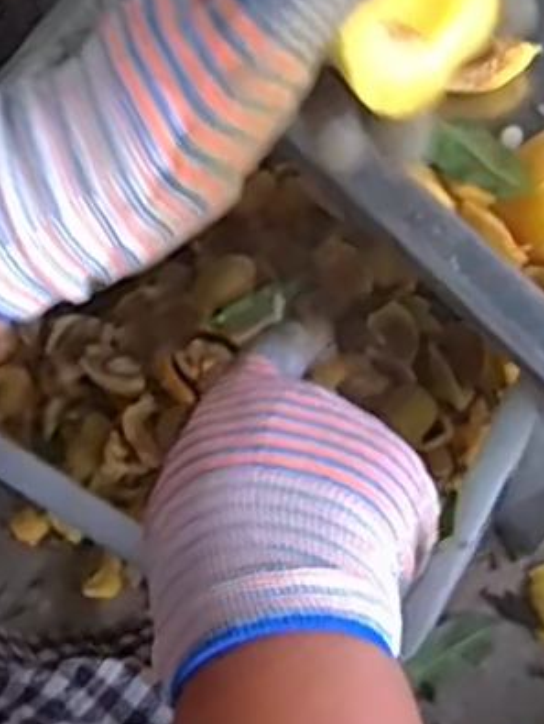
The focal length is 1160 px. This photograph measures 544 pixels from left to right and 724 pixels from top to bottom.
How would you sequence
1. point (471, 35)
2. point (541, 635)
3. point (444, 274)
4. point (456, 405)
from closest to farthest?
point (471, 35) < point (444, 274) < point (456, 405) < point (541, 635)

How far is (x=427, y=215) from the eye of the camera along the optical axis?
1.311 feet

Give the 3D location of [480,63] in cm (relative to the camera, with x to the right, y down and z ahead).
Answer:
(8.6, -12.2, 46.5)

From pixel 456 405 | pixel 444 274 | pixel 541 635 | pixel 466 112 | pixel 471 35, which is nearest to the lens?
pixel 471 35

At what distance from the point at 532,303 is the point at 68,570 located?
1.766ft

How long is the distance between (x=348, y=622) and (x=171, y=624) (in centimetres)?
4.9

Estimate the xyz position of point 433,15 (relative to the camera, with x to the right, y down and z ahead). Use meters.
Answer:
(0.045, -0.096, 0.313)

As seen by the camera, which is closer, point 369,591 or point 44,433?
point 369,591

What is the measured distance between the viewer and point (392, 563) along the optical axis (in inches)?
13.96

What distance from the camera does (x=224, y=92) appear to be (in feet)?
0.866

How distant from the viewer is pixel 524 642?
80.4cm

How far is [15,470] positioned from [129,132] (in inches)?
13.25

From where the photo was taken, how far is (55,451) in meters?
0.643

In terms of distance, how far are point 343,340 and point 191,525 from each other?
0.962 ft

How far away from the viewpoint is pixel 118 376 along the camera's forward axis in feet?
2.057

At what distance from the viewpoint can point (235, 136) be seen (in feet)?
0.890

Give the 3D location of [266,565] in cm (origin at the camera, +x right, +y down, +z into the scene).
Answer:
(-0.1, 5.6, 33.0)

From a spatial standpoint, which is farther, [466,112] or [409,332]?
[409,332]

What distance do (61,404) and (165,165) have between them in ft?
1.300

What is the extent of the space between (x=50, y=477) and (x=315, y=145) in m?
0.302

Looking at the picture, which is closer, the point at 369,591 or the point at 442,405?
the point at 369,591

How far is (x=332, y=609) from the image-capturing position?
324mm

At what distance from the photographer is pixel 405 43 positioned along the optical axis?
0.305m
